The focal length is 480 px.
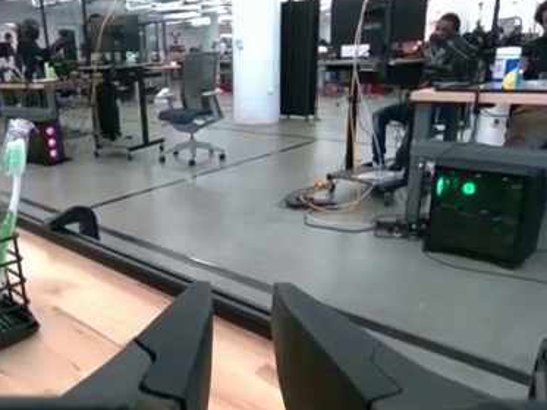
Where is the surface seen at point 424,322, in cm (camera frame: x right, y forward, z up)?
(66.7, 224.8, -53.3)

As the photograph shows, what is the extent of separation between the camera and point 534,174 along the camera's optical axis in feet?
9.06

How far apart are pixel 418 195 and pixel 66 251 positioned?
2.99 metres

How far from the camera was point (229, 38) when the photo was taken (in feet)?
20.19

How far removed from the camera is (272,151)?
534.1cm

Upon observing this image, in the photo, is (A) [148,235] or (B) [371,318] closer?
(B) [371,318]

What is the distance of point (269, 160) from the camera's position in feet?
16.48

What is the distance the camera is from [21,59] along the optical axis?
5226mm

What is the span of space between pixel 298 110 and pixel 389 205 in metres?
2.85

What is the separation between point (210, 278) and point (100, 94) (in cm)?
346.0

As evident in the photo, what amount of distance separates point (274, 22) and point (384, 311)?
4467 millimetres

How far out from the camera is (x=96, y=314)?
463 mm

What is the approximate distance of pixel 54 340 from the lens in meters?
0.41

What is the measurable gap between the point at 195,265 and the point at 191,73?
8.852 feet

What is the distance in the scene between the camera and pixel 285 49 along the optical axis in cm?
609.9

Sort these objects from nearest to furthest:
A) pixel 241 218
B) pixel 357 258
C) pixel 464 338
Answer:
pixel 464 338
pixel 357 258
pixel 241 218

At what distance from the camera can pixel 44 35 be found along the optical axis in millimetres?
5400

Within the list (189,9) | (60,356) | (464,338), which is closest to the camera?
(60,356)

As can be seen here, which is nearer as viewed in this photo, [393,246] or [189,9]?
[393,246]

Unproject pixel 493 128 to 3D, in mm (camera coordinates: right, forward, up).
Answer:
(1416, 3376, 501)

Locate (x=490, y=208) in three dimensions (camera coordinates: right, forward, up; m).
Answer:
(1.211, 2.910, -0.024)

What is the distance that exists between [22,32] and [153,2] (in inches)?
63.83

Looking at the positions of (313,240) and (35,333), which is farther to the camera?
(313,240)
